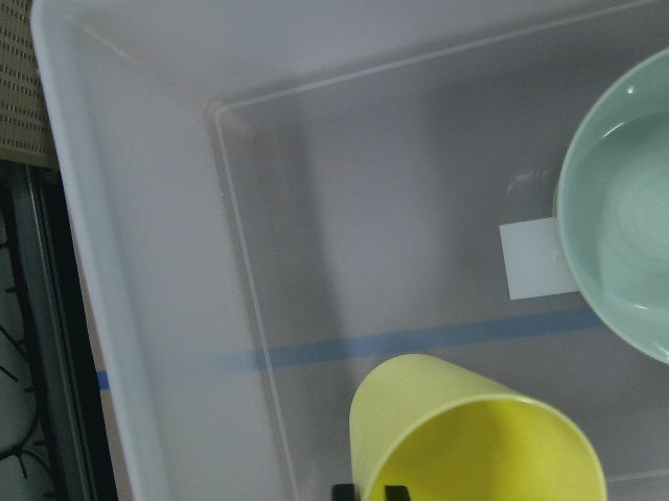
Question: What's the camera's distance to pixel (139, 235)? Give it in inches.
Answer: Pixel (139, 235) sits about 7 in away.

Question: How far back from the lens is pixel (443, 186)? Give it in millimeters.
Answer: Looks like 222 mm.

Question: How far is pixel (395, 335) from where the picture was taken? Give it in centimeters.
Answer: Approximately 23 cm.

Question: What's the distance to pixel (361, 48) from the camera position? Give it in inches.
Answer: It's roughly 9 in from the lens.

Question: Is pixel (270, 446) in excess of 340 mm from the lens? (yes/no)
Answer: no

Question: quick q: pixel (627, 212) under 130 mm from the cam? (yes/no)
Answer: no

